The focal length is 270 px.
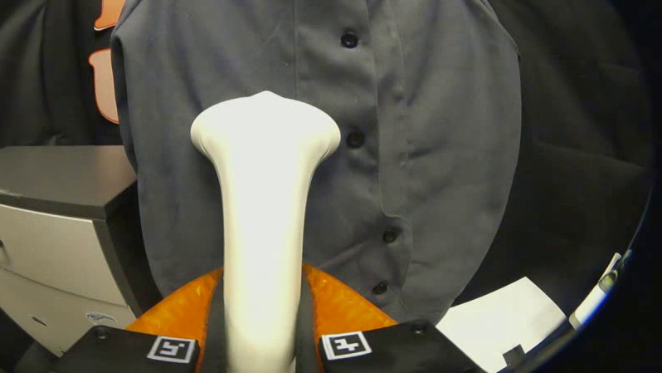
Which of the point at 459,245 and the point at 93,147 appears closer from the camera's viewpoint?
the point at 459,245

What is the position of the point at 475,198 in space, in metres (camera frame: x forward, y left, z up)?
(0.278, -0.172, -0.023)

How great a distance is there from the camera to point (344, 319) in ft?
0.318

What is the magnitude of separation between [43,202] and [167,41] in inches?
9.35

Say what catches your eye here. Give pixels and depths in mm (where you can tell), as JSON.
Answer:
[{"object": "soft grey shirt", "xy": [320, 96], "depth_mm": 210}, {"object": "garment steamer", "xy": [264, 213]}]

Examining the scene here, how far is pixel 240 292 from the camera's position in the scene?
10.8 centimetres

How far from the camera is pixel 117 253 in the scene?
208 mm

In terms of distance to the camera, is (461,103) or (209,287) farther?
(461,103)

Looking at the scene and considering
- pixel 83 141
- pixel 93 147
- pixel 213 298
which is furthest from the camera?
pixel 83 141

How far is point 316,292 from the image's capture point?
120 mm

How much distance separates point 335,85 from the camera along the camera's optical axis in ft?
0.683

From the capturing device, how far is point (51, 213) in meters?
0.162

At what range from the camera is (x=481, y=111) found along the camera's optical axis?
25.4cm

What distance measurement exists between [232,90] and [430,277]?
310 mm

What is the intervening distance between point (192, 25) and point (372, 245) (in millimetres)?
284

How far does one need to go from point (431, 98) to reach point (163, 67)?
0.821 feet

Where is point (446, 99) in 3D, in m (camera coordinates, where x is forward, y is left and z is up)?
(0.240, -0.124, 0.093)

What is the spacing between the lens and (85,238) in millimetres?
185
